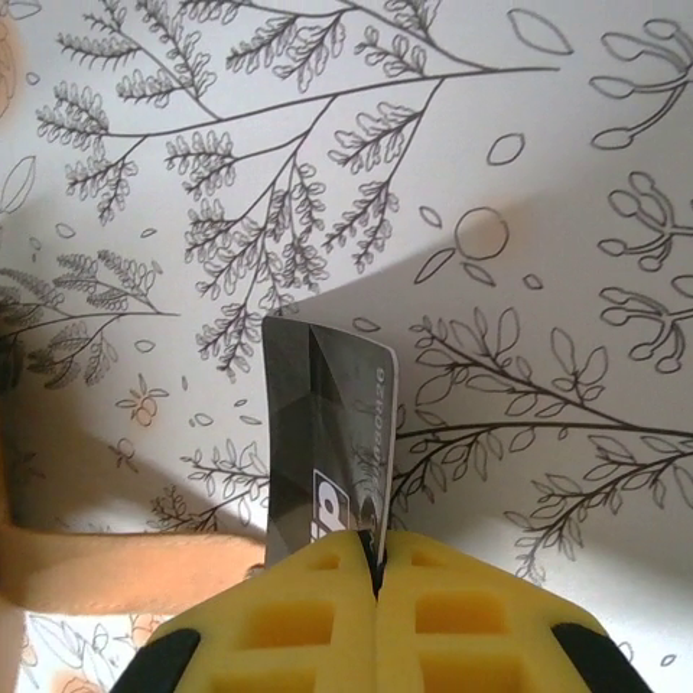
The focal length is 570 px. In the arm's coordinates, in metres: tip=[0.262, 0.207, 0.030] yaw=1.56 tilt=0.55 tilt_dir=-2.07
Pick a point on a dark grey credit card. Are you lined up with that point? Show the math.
Dark grey credit card: pixel (332, 378)
Spot straight below the gripper: (422, 509)
Offset right in the picture: about -0.010 m
Offset up in the picture: about 0.029 m
Picture right, in the arm's axes = (cos(yaw), sin(yaw)) = (cos(1.56), sin(1.56)) = (0.011, 1.000)
Picture up, in the arm's axes = (-sin(yaw), cos(yaw)) = (-1.000, 0.011)
Move = offset right * picture right + offset up * picture up = -0.010 * (0.011, 1.000) + 0.029 * (-1.000, 0.011) = (-0.029, -0.010) m
New position = tip + move = (0.262, 0.207) + (-0.029, -0.010) = (0.233, 0.197) m
Length of the move = sqrt((-0.029)^2 + (-0.010)^2) = 0.031 m
Lined up (within 0.02 m)? 0.031 >= 0.02, so no
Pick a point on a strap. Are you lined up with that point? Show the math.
Strap: pixel (48, 571)
Spot straight below the gripper: (422, 509)
Offset right in the picture: about -0.093 m
Offset up in the picture: about -0.029 m
Picture right, in the arm's axes = (cos(yaw), sin(yaw)) = (cos(1.56), sin(1.56)) = (0.011, 1.000)
Picture up, in the arm's axes = (-sin(yaw), cos(yaw)) = (-1.000, 0.011)
Move = offset right * picture right + offset up * picture up = -0.093 * (0.011, 1.000) + (-0.029) * (-1.000, 0.011) = (0.028, -0.093) m
New position = tip + move = (0.262, 0.207) + (0.028, -0.093) = (0.290, 0.114) m
Length of the move = sqrt(0.028^2 + (-0.093)^2) = 0.097 m
Lined up (within 0.02 m)? 0.097 >= 0.02, so no
